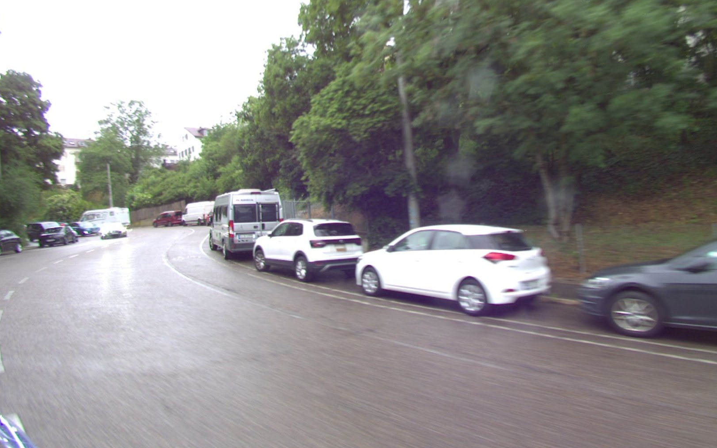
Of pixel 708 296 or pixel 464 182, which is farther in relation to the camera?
pixel 464 182

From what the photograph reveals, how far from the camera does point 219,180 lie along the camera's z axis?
2324 inches

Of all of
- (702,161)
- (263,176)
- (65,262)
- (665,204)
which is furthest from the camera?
(263,176)

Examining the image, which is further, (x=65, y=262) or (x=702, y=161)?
(x=65, y=262)

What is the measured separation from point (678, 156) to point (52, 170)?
46.0m

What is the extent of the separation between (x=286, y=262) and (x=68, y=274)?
721 centimetres

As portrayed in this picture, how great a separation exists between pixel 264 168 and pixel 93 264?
20137 millimetres

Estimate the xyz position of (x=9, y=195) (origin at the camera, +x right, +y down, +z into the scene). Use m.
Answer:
(-24.84, -1.99, 32.12)

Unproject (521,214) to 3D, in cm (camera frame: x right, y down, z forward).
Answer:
(611, -35, 1639)

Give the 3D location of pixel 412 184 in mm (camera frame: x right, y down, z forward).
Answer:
(1632, -1150, 13204)

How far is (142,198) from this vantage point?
64816 millimetres

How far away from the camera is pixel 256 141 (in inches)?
1285

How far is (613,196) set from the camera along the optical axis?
51.6 ft

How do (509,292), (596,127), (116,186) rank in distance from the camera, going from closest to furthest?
(509,292)
(596,127)
(116,186)

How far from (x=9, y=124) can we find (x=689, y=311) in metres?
44.9

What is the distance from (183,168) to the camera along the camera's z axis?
74259 millimetres

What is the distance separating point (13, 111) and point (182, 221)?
20.5m

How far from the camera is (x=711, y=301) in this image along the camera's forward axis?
5229 millimetres

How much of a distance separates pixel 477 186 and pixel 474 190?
1.67ft

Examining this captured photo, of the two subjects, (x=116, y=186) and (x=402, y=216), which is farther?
(x=116, y=186)

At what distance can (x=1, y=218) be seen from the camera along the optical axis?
107ft

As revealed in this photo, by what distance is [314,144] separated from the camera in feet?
41.9

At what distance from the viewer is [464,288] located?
7421mm
